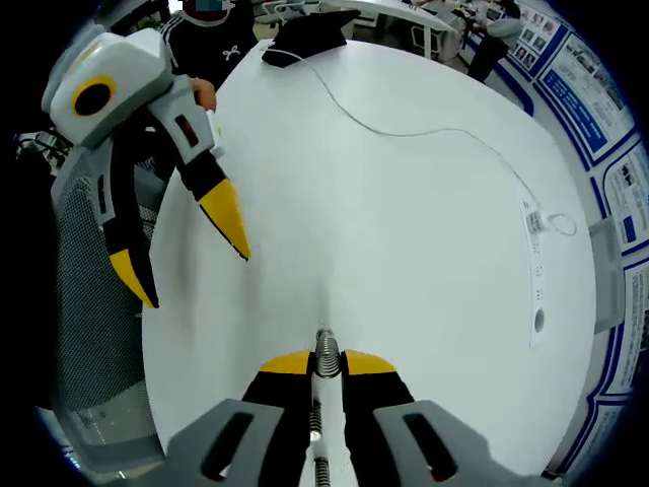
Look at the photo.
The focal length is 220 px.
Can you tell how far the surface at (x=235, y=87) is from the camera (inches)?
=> Roughly 11.1 inches.
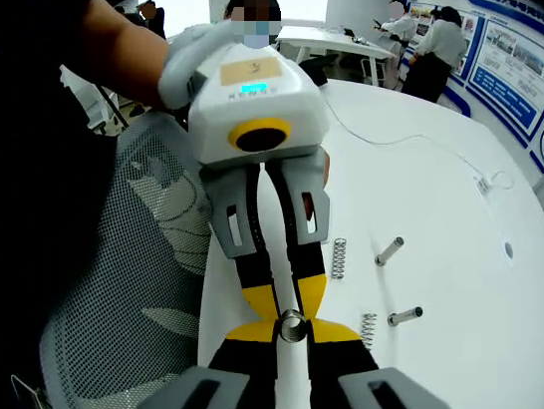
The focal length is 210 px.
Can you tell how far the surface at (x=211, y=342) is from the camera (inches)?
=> Roughly 7.6 inches.
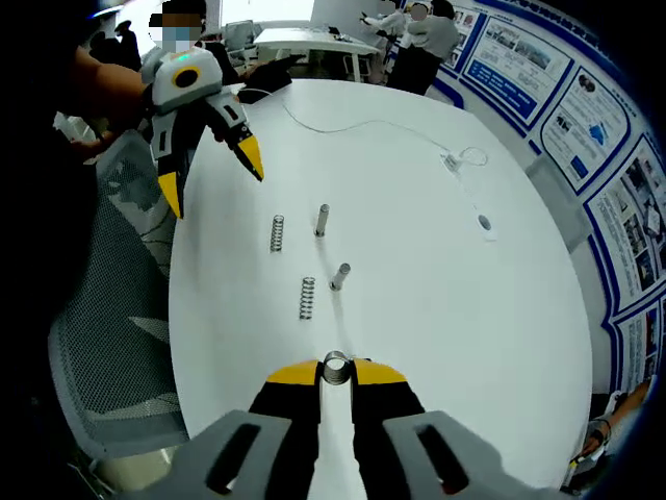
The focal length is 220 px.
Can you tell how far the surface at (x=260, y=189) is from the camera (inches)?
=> Roughly 13.1 inches.
